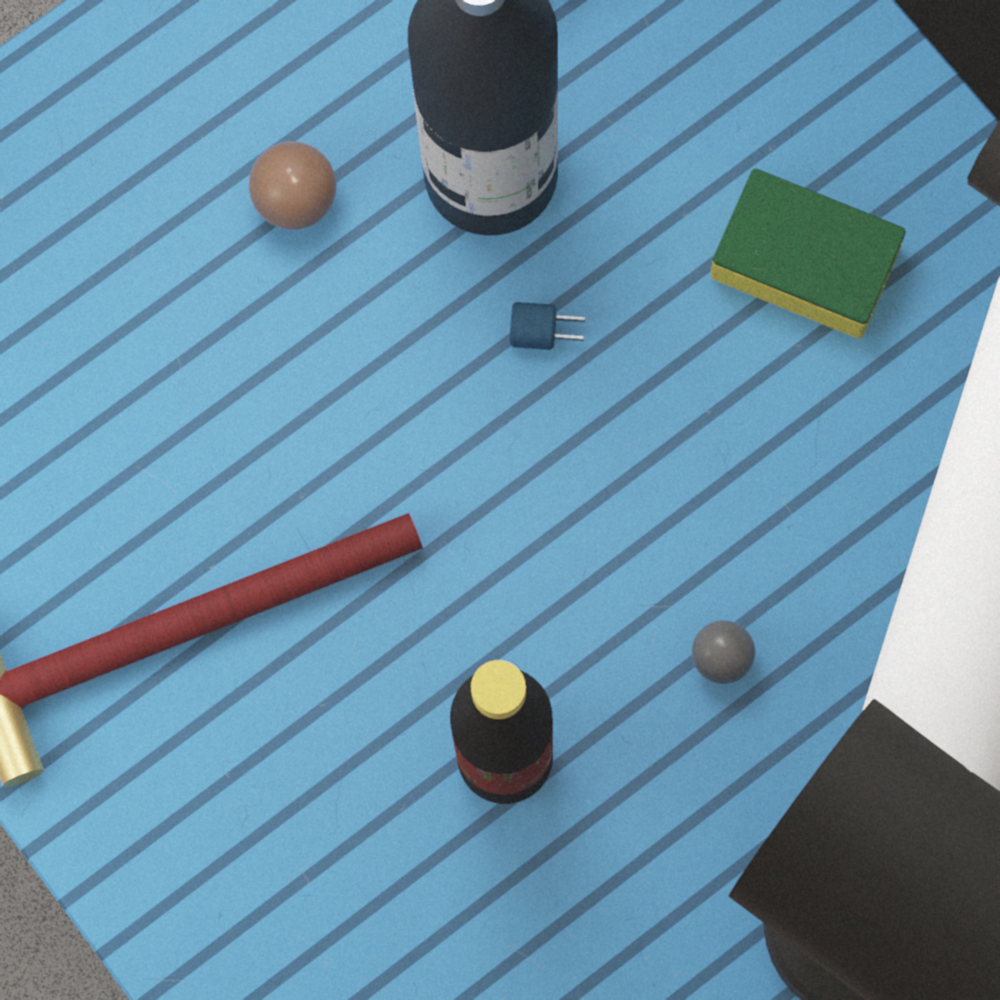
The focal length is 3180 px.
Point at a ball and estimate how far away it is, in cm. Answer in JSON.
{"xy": [292, 185], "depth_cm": 201.9}
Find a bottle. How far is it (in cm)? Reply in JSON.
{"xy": [502, 733], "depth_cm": 180.8}
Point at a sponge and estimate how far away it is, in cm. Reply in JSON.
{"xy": [807, 253], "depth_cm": 202.0}
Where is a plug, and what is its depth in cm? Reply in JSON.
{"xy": [537, 326], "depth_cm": 202.5}
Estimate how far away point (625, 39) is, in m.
2.10
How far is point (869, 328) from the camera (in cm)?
204.6
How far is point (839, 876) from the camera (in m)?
1.14
